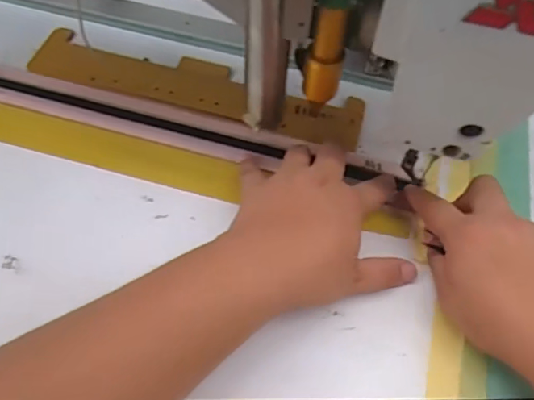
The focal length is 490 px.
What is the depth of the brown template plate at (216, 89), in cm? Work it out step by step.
Edge pixels: (40, 49), (360, 125)
Actual size ~ 31.6 cm
Size in the image = sqrt((360 - 40)**2 + (125 - 49)**2) = 329 px
Depth = focal length * actual size / size in the image = 490 * 31.6 / 329 = 47.1 cm
